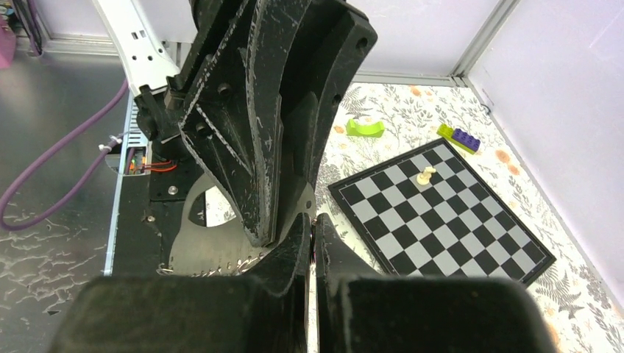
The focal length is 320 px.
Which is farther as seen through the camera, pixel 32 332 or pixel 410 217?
pixel 410 217

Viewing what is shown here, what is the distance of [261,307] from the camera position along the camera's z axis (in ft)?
0.121

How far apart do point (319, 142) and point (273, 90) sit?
4.0 cm

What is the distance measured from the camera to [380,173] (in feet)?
1.966

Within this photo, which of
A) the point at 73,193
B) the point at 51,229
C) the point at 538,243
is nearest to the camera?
the point at 51,229

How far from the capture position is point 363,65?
86.3cm

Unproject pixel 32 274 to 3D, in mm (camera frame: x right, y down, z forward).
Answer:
(-358, 120, 399)

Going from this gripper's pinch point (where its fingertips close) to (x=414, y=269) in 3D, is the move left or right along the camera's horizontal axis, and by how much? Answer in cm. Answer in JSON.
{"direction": "right", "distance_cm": 15.9}

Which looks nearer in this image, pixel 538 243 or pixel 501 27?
pixel 538 243

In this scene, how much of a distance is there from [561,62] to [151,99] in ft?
2.606

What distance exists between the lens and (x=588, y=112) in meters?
0.628

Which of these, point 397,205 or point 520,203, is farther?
point 520,203

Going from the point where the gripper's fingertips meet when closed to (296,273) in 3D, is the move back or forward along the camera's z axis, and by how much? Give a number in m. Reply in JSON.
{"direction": "back", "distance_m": 0.071}

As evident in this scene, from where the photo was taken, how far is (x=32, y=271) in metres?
0.401

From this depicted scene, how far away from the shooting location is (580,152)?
645 mm

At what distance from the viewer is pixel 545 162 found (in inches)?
28.11

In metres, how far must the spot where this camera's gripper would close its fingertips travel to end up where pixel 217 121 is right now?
0.072

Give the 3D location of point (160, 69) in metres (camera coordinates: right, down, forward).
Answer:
(-0.203, -0.146, 0.416)

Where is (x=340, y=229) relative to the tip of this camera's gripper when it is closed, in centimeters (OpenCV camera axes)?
(4.3, 6.4, 38.5)

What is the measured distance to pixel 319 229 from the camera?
118 millimetres

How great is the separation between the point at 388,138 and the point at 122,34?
50.2cm

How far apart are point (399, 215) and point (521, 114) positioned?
466 millimetres

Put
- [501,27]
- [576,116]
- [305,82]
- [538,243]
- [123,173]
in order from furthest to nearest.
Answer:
[501,27] > [576,116] > [538,243] > [123,173] > [305,82]

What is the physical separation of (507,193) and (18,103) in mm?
937

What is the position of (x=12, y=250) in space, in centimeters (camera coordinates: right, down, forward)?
(-39.3, 9.1, 40.9)

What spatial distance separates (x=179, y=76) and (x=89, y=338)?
16.8cm

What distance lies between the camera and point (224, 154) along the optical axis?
0.171 meters
